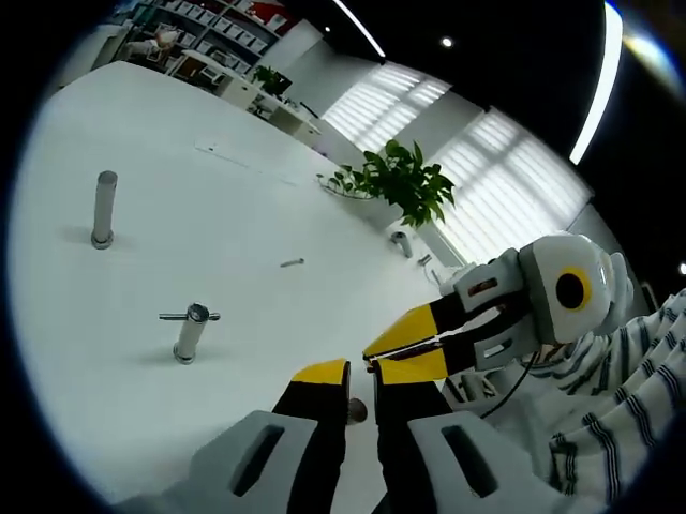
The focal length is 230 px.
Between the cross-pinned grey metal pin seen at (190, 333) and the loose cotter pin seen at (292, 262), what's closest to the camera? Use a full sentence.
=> Checking the cross-pinned grey metal pin seen at (190, 333) against the loose cotter pin seen at (292, 262), the one with less depth is the cross-pinned grey metal pin.
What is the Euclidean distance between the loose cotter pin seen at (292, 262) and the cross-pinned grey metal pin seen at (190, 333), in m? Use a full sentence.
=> The vector from the loose cotter pin seen at (292, 262) to the cross-pinned grey metal pin seen at (190, 333) has a length of 0.21 m.
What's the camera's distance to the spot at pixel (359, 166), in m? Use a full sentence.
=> From the lens, the spot at pixel (359, 166) is about 3.07 m away.
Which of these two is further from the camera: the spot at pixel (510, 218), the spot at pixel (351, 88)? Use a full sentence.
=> Of the spot at pixel (510, 218) and the spot at pixel (351, 88), the more distant from the viewpoint is the spot at pixel (351, 88).
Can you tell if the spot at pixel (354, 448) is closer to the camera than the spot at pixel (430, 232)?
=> yes
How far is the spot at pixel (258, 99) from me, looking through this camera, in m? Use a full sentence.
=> The camera sees the spot at pixel (258, 99) at a depth of 3.23 m.
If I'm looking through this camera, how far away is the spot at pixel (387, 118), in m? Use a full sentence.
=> From where the picture was taken, the spot at pixel (387, 118) is about 2.94 m away.
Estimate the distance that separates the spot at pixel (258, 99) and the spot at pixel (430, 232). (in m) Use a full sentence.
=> The distance from the spot at pixel (258, 99) to the spot at pixel (430, 232) is 4.00 m.
